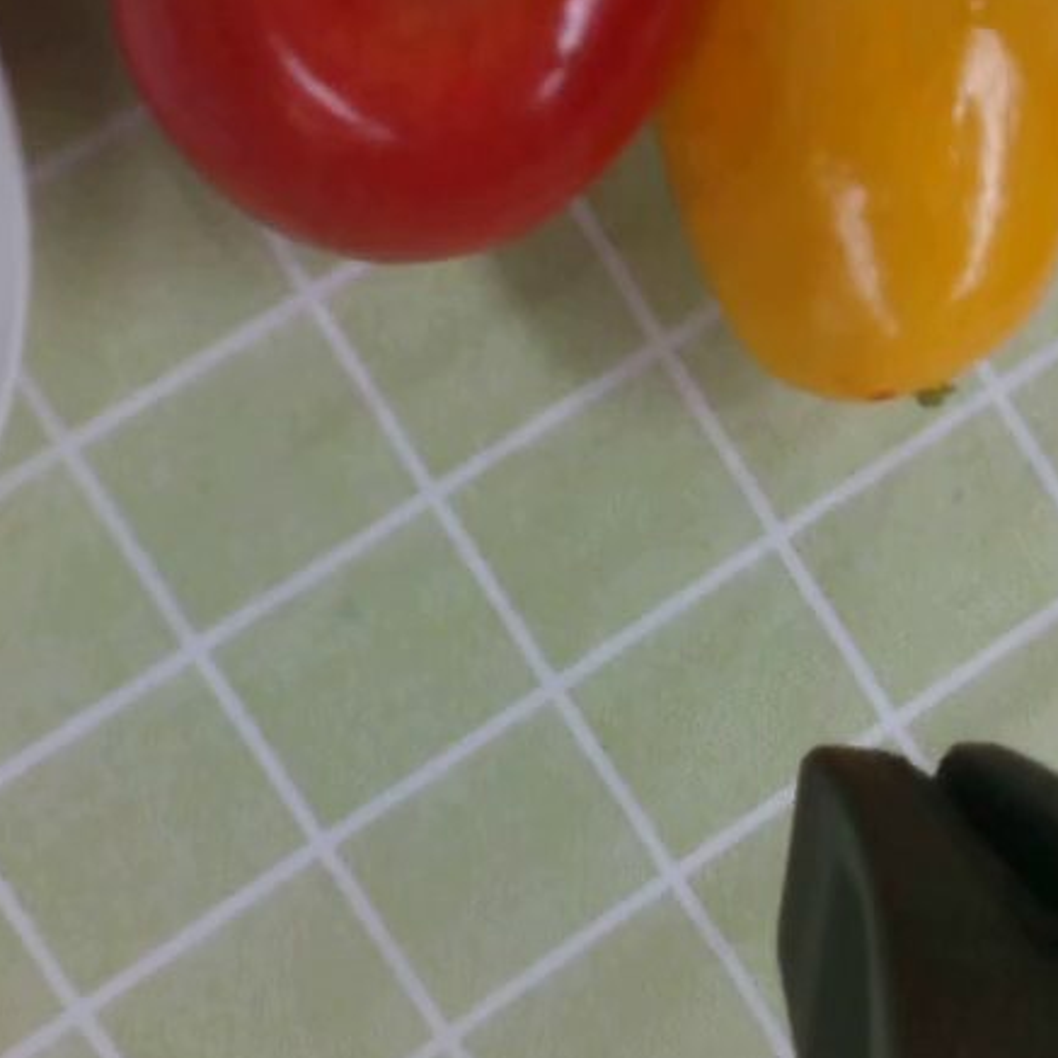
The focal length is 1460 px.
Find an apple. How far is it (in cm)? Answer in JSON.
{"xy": [393, 85], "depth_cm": 18.9}
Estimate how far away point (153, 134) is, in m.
0.241
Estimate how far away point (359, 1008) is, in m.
0.245
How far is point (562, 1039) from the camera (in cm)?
24.8
